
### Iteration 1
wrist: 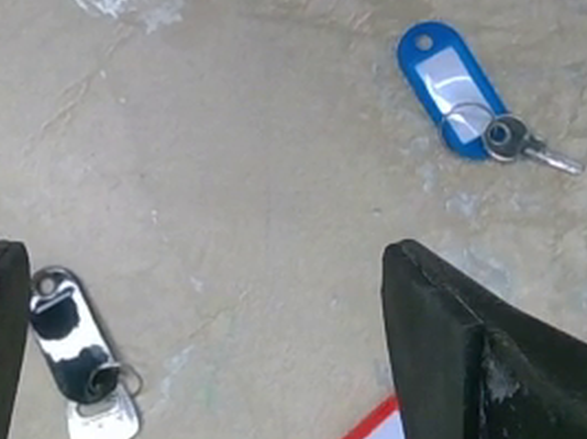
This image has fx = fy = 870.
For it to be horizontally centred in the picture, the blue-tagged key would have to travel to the left.

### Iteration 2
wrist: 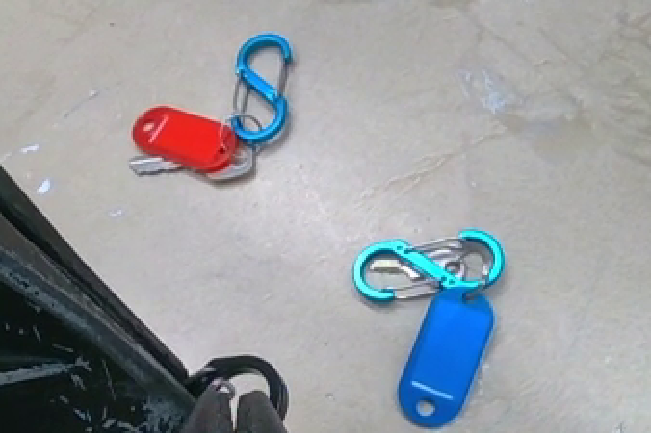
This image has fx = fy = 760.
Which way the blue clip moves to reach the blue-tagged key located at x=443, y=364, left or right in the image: right.
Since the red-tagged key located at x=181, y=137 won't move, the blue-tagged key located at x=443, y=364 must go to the left in the image to meet it.
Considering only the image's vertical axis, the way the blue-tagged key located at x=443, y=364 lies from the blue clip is down.
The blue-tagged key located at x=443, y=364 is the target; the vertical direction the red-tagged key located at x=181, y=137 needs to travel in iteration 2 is down.
